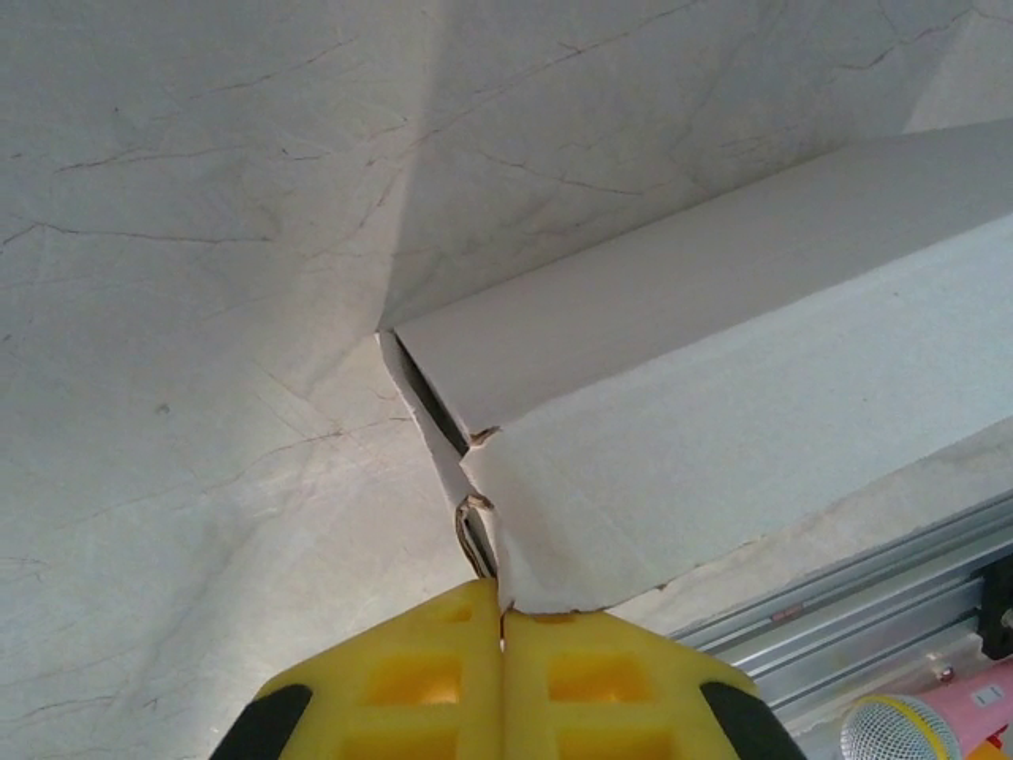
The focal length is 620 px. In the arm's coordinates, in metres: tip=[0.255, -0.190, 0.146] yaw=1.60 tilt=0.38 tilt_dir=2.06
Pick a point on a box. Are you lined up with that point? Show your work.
Box: pixel (662, 402)
Where the gripper would land: (370, 383)
Offset right in the image ≈ 0.025 m
Offset up in the image ≈ 0.030 m, after correcting for the viewing angle (in raw pixels, the point is below the landing spot)
Image right, in the arm's axes = (cos(yaw), sin(yaw)) = (cos(1.60), sin(1.60)) = (-0.029, 1.000)
Image up, in the arm's axes = (-sin(yaw), cos(yaw)) = (-1.000, -0.029)
Move = offset right × image right + offset up × image up = 0.025 × (-0.029, 1.000) + 0.030 × (-1.000, -0.029) = (-0.031, 0.024) m
Target = tip + move = (0.255, -0.190) + (-0.031, 0.024) = (0.224, -0.166) m
Length of the move = √((-0.031)² + 0.024²) = 0.039 m
Lined up (within 0.02 m)? 0.039 ≥ 0.02, so no
